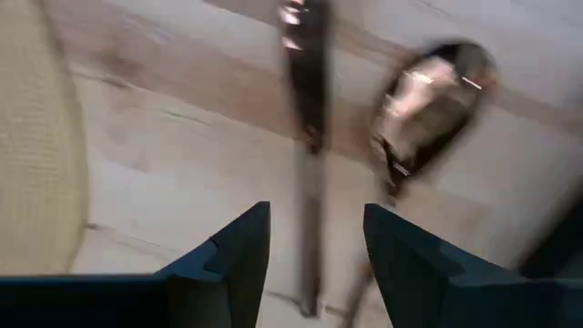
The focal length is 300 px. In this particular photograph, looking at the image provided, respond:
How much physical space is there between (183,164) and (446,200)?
131 mm

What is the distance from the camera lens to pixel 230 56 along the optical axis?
127 mm

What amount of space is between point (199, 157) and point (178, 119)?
2.0 centimetres

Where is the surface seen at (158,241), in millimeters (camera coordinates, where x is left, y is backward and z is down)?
(77, -172, 44)

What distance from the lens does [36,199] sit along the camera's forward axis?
0.552 feet

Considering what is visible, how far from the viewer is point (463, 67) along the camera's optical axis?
0.382ft

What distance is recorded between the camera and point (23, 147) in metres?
0.15

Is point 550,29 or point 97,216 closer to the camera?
point 550,29

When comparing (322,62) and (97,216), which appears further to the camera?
(97,216)

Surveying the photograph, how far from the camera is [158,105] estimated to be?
0.14m

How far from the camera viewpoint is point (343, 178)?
0.471ft

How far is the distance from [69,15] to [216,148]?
83mm

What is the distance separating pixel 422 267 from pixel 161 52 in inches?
5.06

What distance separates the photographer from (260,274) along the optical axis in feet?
0.28

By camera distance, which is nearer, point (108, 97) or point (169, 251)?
point (108, 97)

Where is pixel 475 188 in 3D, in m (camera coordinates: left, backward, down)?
(-0.086, -0.139, 0.011)

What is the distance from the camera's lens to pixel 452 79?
11.9 cm

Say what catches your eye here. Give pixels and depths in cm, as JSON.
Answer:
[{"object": "knife", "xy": [308, 100], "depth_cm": 12.9}]
